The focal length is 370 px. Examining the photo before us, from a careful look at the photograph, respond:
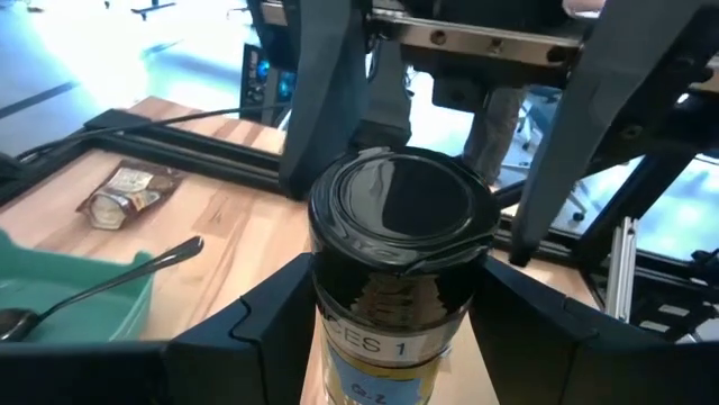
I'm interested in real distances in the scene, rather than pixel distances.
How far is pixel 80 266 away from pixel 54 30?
357.5 centimetres

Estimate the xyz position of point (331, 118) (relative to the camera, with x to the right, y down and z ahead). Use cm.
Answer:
(-0.9, -2.7, 11.2)

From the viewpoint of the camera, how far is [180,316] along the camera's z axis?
33.3cm

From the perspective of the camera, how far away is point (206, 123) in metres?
0.61

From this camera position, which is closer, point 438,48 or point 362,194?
point 362,194

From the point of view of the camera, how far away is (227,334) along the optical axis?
0.06 meters

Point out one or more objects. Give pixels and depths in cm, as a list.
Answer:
- jar (396, 243): 7.5 cm

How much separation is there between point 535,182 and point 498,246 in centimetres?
47.5

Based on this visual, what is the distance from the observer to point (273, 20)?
150mm

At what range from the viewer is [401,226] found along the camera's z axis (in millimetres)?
78

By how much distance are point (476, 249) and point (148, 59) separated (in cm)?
340.8

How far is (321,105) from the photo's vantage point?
0.333 feet

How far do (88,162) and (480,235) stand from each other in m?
0.55

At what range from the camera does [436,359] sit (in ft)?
0.32

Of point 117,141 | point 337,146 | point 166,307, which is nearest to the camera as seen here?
point 337,146

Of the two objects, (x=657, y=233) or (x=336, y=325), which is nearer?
(x=336, y=325)

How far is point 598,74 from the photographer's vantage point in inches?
3.64

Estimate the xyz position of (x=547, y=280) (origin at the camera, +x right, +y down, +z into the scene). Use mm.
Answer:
(262, 105, 510)
